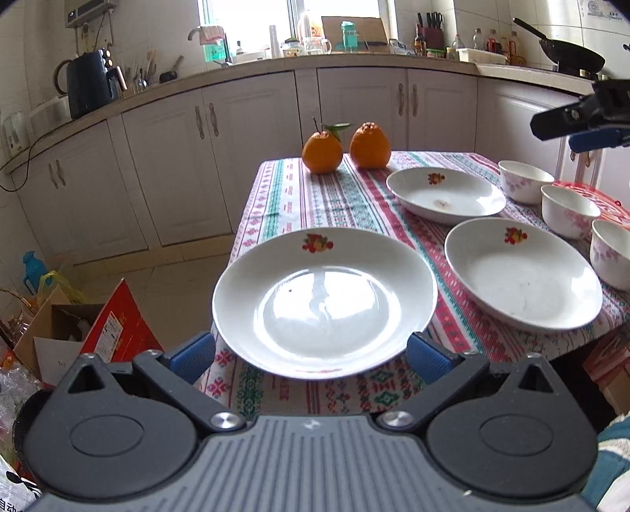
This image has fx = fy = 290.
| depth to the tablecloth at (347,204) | 42.5 centimeters |
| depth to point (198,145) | 108.3 centimeters |
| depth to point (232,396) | 18.7 centimeters |
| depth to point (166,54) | 115.7 centimeters |
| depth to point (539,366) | 7.0 centimeters |
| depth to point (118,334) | 63.7 centimeters |
